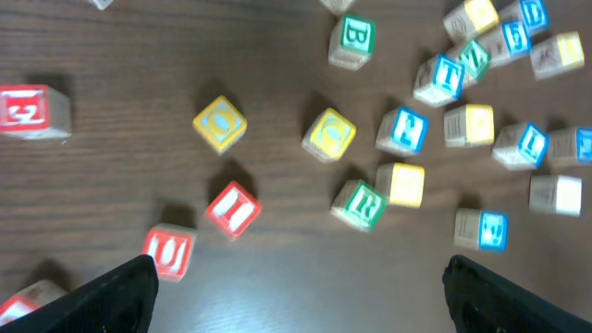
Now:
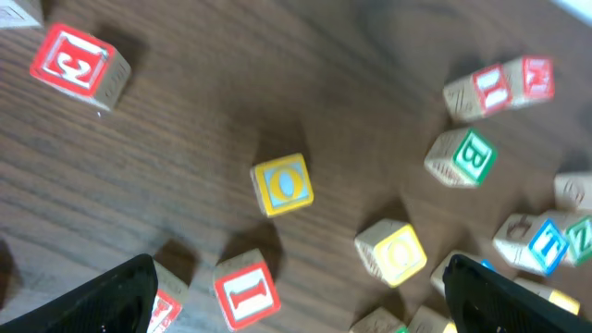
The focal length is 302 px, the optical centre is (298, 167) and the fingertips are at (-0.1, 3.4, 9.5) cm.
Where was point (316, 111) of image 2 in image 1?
[224, 62]
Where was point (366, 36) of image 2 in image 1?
out of view
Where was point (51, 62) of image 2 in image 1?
[7, 116]
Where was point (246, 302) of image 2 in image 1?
[235, 214]
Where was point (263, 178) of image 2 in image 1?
[202, 125]
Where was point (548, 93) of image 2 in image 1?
out of view
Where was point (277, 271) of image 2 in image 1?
[255, 191]
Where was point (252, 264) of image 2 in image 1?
[227, 188]
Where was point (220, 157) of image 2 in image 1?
[169, 130]
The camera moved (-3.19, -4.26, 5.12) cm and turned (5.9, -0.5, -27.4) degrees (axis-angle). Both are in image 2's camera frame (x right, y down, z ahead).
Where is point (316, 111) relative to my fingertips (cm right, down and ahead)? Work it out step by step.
Same point in image 1: (224, 62)
Lens distortion: small
Without the rotation = (224, 62) rotated by (-5.9, 0.5, 27.4) degrees = (277, 74)
Parallax in x = 277 − 316 = -39 px
Pixels from centre = 277 − 298 = -21 px
Depth = (focal length × move right − pixels from centre × move ahead) / parallax = (302 × (-3.19) − (-21) × 5.12) / (-39) = (-963.38 − (-107.52)) / (-39) = -855.86 / (-39) = 21.9 cm
Right of the camera = (x − centre x) × depth / focal length = (316 − 298) × 21.9 / 302 = 1.3 cm
Down from the camera = (y − centre y) × depth / focal length = (111 − 167) × 21.9 / 302 = -4.1 cm
From the fingertips = (right, down, depth) − fingertips = (1.3, -4.1, 21.9) − (-0.1, 3.4, 9.5) = (1.4, -7.5, 12.4) cm
If I closed now, would that point be between the fingertips? no
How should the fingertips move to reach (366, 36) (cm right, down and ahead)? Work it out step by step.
Same point in image 1: out of view, so can't triangulate
Depth ≈ 22.4 cm
Right of the camera = (x − centre x) × depth / focal length = (366 − 298) × 22.4 / 302 = 5.0 cm
Down from the camera = (y − centre y) × depth / focal length = (36 − 167) × 22.4 / 302 = -9.7 cm
From the fingertips = (right, down, depth) − fingertips = (5.0, -9.7, 22.4) − (-0.1, 3.4, 9.5) = (5.1, -13.1, 12.9) cm
If I closed now, would that point be between the fingertips? no
